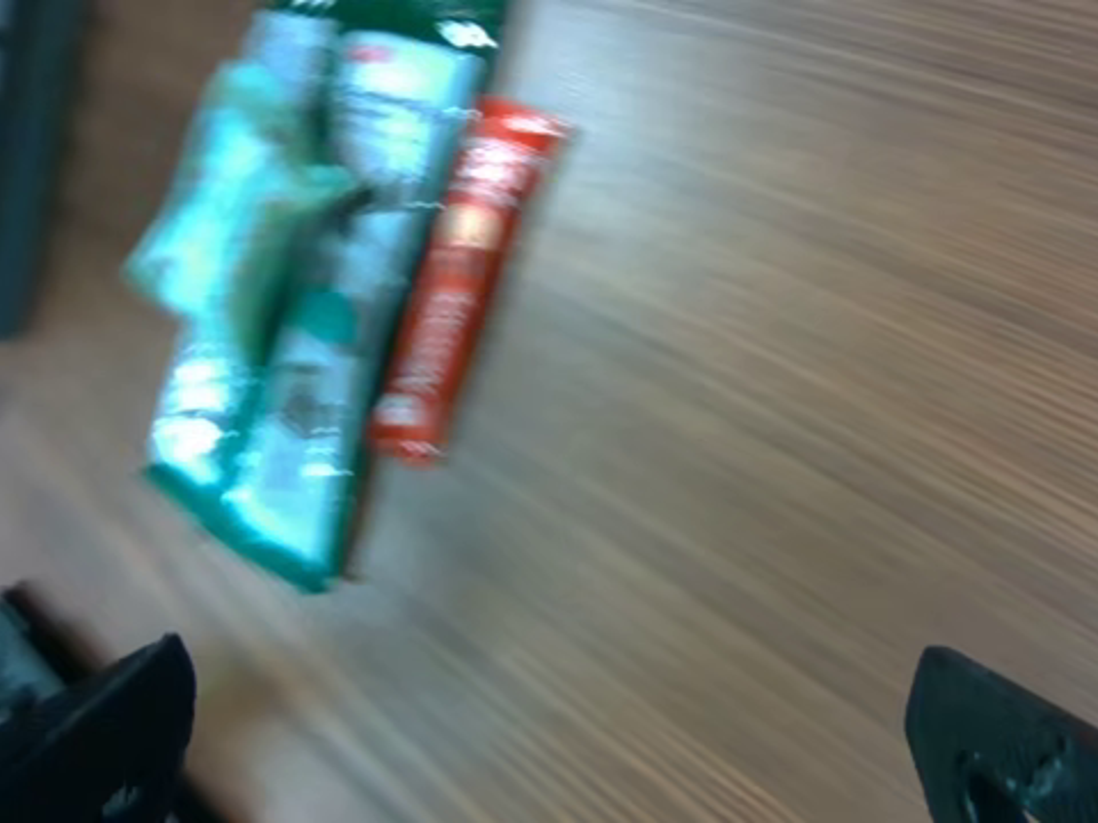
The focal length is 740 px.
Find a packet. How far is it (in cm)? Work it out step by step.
Position in the image: (515, 138)
Edge pixels: (392, 453), (529, 109)
Apparent size = √((529 - 392)² + (453 - 109)²) = 370 px
Physical size ≈ 15.4 cm
Depth = focal length · physical size / apparent size = 740 · 15.4 / 370 = 30.8 cm
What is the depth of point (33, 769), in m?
0.066
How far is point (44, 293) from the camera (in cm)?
47.3
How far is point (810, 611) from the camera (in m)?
0.255
